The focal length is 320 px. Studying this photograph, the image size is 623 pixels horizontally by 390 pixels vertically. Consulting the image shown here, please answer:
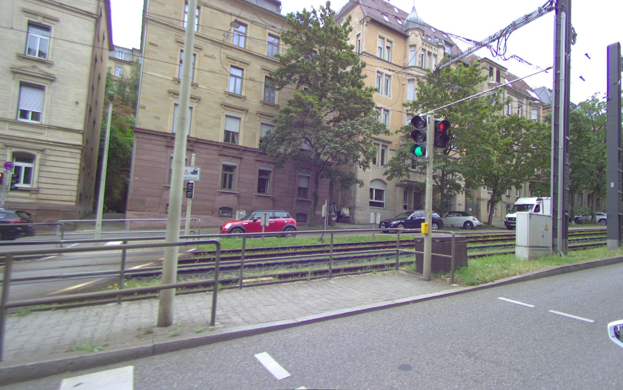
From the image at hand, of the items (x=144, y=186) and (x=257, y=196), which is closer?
(x=144, y=186)

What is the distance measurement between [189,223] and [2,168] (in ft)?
31.8

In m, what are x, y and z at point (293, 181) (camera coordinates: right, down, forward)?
(-1.65, -1.22, 25.32)

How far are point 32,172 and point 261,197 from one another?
13107mm

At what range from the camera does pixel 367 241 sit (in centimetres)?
1343

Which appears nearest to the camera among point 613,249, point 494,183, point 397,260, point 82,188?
point 397,260

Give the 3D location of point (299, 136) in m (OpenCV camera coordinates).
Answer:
(-0.97, -3.94, 21.57)

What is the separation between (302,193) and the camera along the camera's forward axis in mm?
26240

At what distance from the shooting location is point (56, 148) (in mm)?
17843

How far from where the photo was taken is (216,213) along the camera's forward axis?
72.4 ft

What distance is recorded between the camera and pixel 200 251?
396 inches

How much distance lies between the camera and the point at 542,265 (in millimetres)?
7106

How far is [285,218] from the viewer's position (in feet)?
49.6

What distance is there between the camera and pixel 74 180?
18.2 meters

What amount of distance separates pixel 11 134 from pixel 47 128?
5.00 ft

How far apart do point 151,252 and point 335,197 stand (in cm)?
2282

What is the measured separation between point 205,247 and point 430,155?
7.94 metres

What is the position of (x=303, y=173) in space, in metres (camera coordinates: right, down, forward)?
(-0.85, -1.84, 25.78)

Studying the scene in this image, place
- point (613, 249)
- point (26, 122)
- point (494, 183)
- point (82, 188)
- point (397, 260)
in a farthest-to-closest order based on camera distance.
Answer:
point (494, 183) > point (82, 188) > point (26, 122) > point (613, 249) > point (397, 260)

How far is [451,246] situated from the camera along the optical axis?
5.88 m

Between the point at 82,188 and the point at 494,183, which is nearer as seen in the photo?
the point at 82,188

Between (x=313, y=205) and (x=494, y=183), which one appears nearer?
(x=313, y=205)

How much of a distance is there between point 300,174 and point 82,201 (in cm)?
1602
